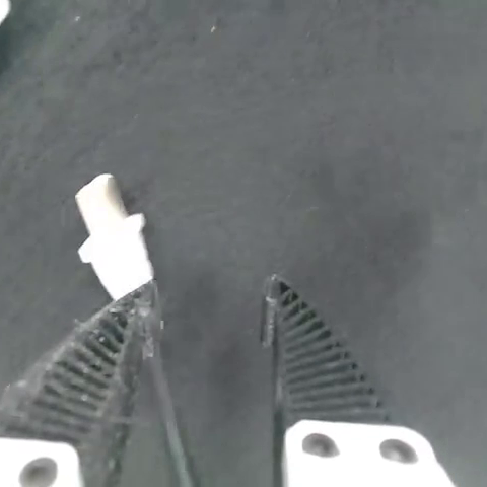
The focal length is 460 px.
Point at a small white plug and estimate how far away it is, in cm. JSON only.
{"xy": [115, 244], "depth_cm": 13.8}
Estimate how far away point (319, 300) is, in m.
0.173
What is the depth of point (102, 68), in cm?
14.2
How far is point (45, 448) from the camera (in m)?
0.073
